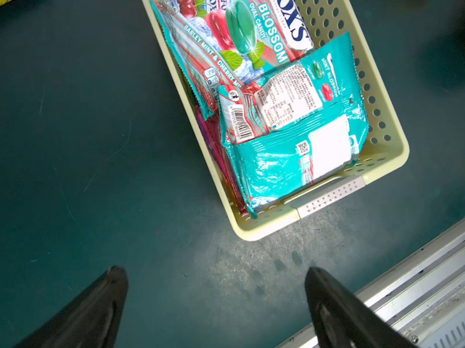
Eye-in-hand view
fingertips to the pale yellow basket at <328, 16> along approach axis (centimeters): 22.2
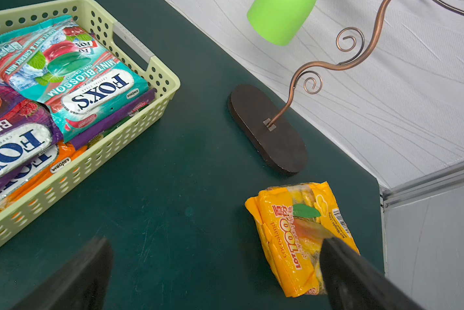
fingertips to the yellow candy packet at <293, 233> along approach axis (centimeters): 16.9
